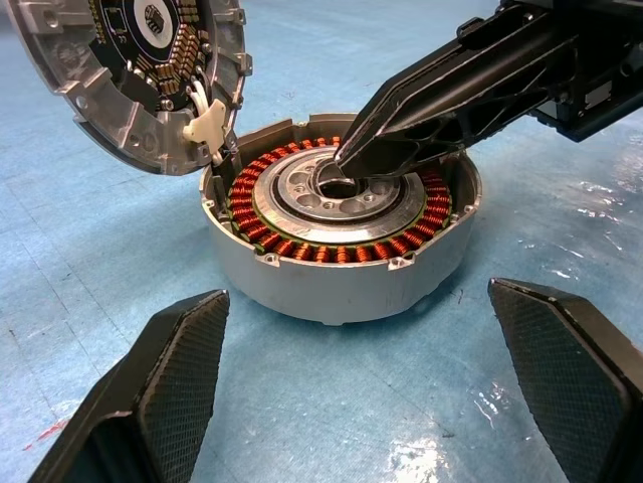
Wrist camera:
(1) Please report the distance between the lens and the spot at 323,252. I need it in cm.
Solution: 11 centimeters
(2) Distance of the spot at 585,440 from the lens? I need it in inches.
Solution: 3 inches
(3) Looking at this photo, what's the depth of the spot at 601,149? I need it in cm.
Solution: 21 centimeters
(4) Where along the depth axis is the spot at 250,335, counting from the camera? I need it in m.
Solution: 0.12 meters
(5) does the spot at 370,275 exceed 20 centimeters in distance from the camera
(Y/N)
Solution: N
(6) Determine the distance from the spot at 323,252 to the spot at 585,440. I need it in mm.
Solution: 72 millimeters
